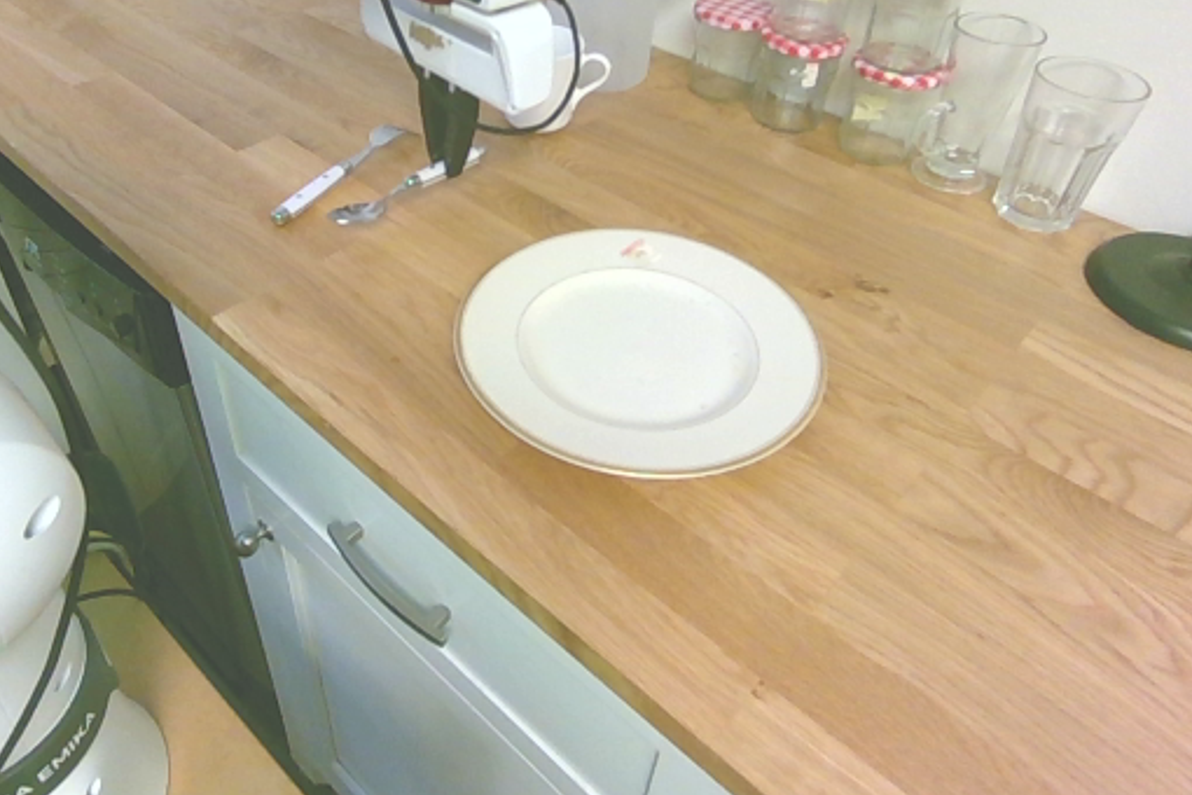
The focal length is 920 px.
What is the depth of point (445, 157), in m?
0.781
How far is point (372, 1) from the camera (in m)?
0.756
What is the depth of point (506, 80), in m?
0.662
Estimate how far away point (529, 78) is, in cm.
66.4
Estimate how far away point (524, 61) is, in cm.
65.5
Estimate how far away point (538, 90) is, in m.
0.675
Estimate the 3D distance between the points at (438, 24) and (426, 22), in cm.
1.2
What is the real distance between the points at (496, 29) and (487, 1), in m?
0.022
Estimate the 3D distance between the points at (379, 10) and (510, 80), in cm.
16.3
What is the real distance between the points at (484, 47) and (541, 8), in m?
0.050
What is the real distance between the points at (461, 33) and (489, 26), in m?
0.050
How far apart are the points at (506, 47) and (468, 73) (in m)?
0.060
